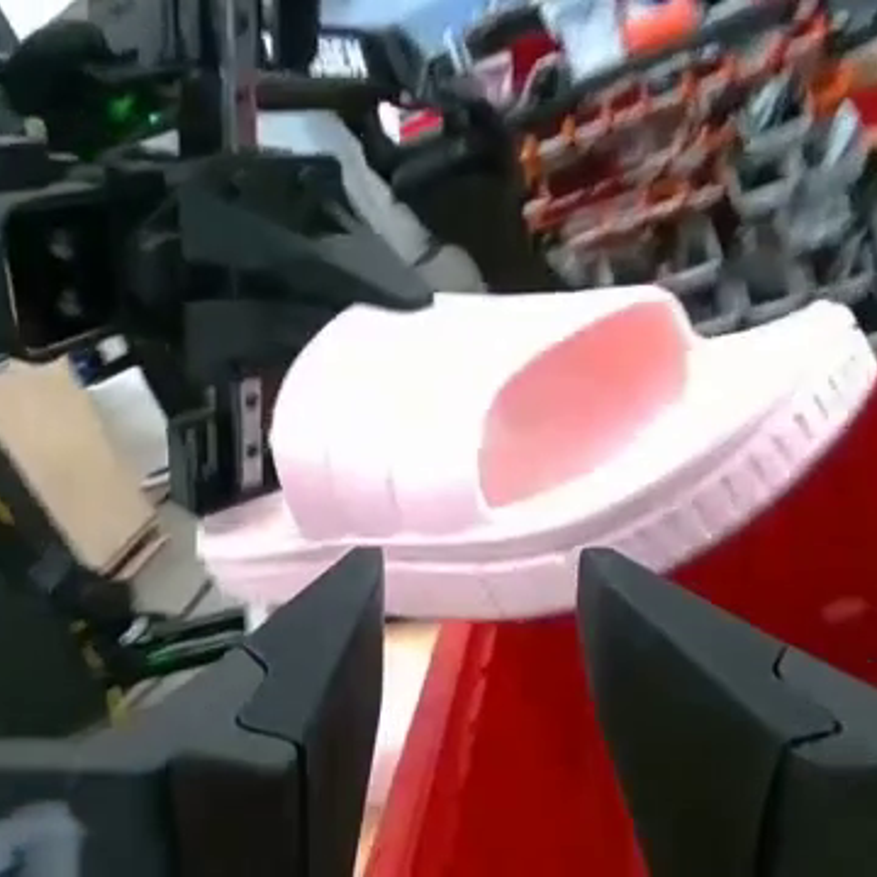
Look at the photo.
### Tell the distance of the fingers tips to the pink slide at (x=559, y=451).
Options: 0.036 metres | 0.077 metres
0.077 metres

